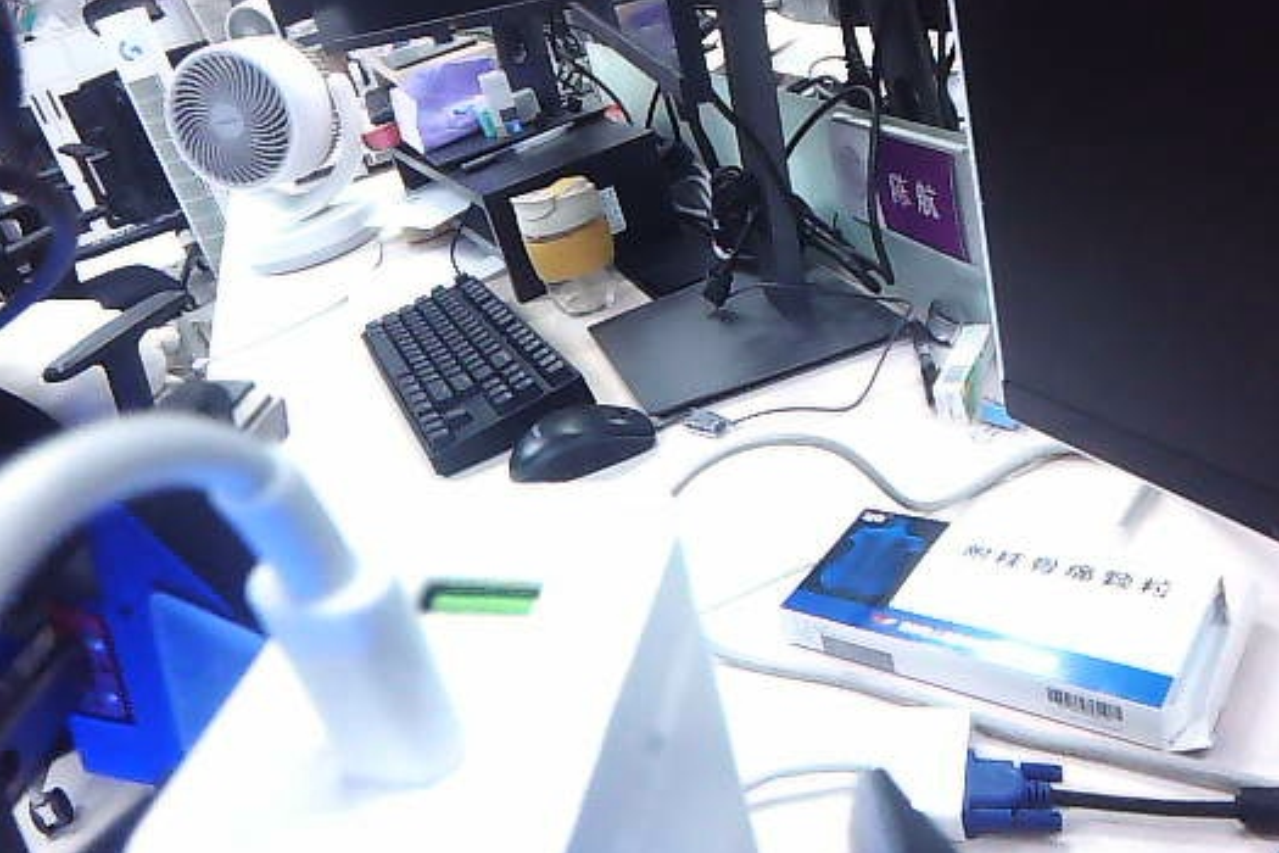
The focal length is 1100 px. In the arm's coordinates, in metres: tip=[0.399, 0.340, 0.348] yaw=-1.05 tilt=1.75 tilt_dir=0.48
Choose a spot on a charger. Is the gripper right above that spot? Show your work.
Charger: at (498, 798)
Spot straight below the gripper: (531, 788)
Error right in the picture ≈ 0.002 m
Error up in the picture ≈ -0.014 m
Picture right, in the arm's axes = (cos(yaw), sin(yaw)) = (cos(-1.05), sin(-1.05)) = (0.498, -0.867)
Picture up, in the arm's axes = (-sin(yaw), cos(yaw)) = (0.867, 0.498)
Move = error right · picture right + error up · picture up = 0.002 · (0.498, -0.867) + (-0.014) · (0.867, 0.498) = (-0.011, -0.009) m
Goal = tip + move = (0.399, 0.340) + (-0.011, -0.009) = (0.388, 0.331) m
Length of the move = √((-0.011)² + (-0.009)²) = 0.014 m
Lined up (within 0.02 m)? 0.014 < 0.02, so yes
